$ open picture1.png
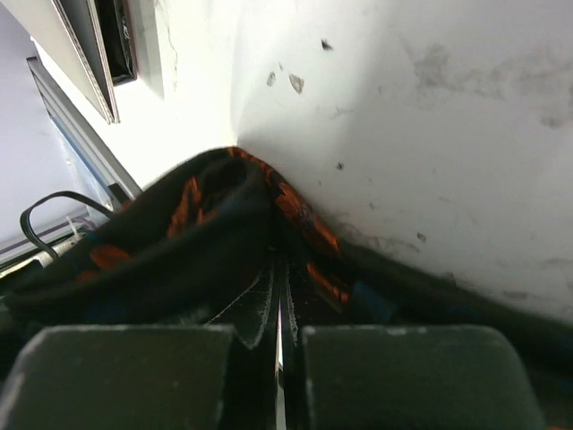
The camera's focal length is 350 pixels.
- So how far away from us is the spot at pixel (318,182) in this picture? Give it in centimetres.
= 11.6
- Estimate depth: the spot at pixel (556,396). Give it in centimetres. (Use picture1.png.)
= 7.9
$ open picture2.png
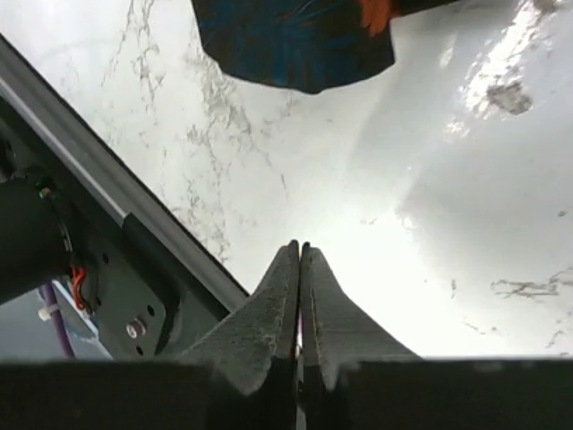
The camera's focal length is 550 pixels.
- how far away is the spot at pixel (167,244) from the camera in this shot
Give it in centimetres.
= 27.9
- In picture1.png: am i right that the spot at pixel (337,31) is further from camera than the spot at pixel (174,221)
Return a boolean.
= False
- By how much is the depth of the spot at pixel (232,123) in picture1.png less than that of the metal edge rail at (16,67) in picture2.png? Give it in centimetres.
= 18.1
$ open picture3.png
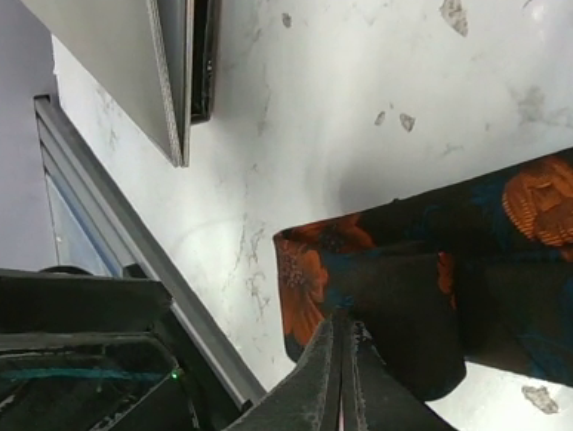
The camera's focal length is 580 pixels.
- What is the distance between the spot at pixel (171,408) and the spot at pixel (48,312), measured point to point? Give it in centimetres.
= 14.8
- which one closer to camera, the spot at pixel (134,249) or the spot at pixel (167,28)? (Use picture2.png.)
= spot at pixel (167,28)
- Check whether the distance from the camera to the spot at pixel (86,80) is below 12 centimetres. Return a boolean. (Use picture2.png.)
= False
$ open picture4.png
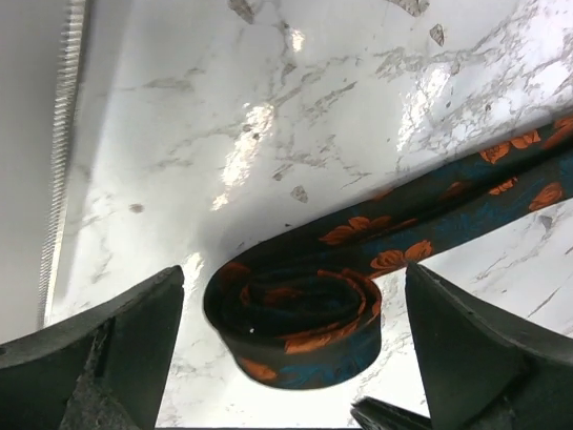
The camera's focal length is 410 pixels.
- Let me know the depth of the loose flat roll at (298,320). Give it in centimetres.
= 18.4
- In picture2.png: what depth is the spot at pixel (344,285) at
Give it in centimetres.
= 20.3
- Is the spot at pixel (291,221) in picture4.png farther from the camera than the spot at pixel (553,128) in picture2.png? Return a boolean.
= True
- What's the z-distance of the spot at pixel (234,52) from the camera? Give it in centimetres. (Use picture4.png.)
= 15.3
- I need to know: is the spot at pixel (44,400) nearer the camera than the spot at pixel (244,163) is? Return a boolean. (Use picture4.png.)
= True
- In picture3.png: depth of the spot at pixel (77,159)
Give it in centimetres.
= 48.8
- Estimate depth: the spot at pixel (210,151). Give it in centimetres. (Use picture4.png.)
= 17.5
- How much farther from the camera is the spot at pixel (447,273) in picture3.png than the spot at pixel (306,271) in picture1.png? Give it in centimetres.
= 2.7
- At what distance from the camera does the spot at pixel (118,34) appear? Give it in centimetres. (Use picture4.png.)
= 14.1
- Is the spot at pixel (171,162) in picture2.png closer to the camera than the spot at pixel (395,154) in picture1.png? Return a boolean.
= False
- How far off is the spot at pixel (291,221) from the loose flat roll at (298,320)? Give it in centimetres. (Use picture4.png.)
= 5.1
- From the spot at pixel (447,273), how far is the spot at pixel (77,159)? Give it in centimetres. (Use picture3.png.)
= 40.6
